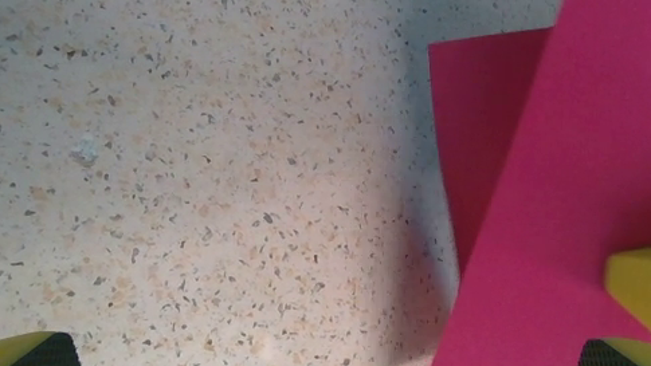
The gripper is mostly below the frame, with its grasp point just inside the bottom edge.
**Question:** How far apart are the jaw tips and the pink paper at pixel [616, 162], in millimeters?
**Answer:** ~143 mm

